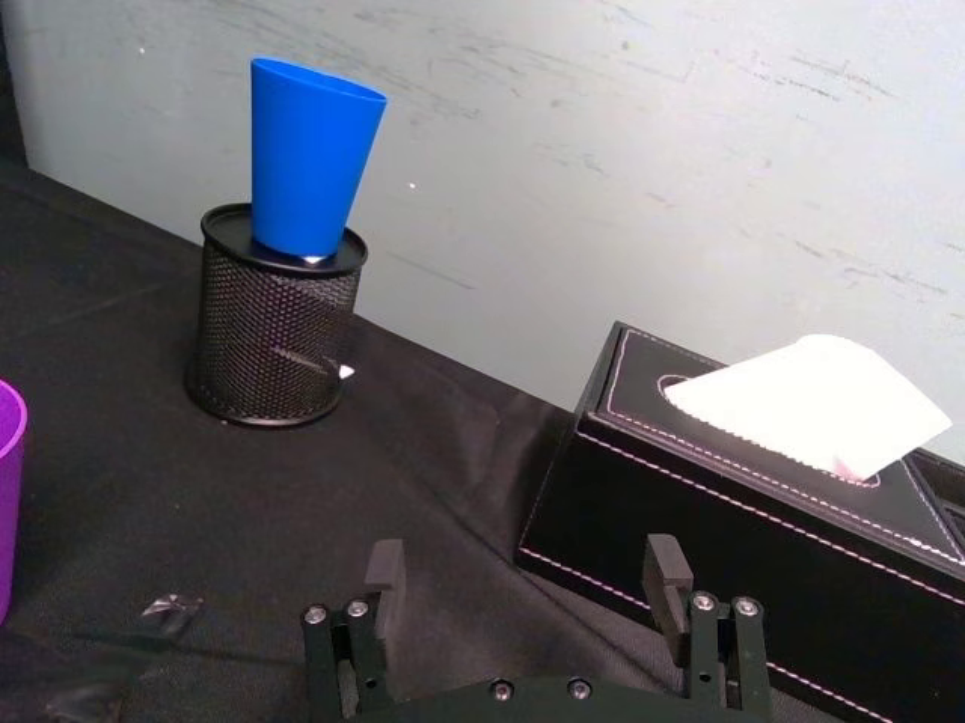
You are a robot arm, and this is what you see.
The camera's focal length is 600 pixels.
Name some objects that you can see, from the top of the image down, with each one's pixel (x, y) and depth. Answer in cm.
blue cup: [314, 131], 26.1 cm
black mesh pen holder: [275, 329], 29.3 cm
white tissue: [828, 402], 27.6 cm
black tissue box: [861, 586], 24.4 cm

